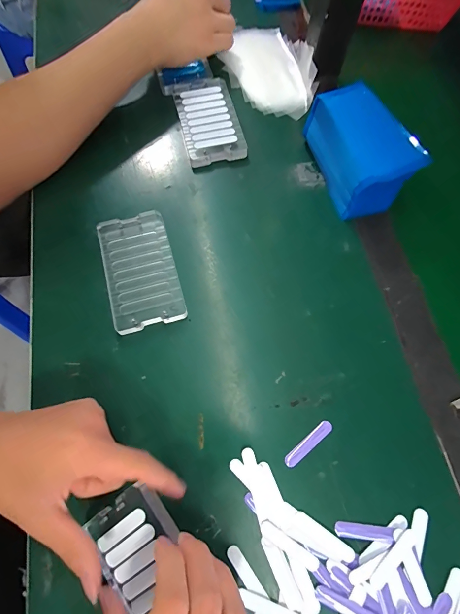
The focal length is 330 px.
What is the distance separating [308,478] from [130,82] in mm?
456

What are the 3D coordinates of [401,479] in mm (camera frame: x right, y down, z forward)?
(143, 144, 279)

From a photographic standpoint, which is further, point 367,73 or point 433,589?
point 367,73

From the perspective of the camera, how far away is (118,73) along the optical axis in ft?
1.218

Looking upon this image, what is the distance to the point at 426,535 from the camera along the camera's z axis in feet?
0.873

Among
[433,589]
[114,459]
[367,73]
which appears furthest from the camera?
[367,73]

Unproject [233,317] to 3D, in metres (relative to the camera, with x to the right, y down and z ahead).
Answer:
(0.003, 0.010, 0.326)

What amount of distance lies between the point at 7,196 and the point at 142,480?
338mm

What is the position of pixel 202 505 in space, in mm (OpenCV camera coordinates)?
(-23, 162, 272)

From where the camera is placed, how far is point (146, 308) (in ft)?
1.050

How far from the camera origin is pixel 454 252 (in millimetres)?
616

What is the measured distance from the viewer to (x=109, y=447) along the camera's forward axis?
0.750ft

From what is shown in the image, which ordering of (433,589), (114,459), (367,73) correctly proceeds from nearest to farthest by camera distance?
(114,459)
(433,589)
(367,73)

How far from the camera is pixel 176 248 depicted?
350 mm

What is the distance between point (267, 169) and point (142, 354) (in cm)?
25.4

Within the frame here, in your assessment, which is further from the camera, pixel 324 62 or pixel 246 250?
pixel 324 62

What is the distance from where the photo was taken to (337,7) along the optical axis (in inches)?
14.24

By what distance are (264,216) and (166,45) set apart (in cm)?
22.4

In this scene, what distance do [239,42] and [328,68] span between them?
14.3 centimetres

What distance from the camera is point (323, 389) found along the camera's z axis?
30.5 centimetres

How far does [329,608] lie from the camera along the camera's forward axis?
0.819 ft

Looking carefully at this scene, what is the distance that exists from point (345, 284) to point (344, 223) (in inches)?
2.82

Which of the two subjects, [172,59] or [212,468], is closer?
[212,468]
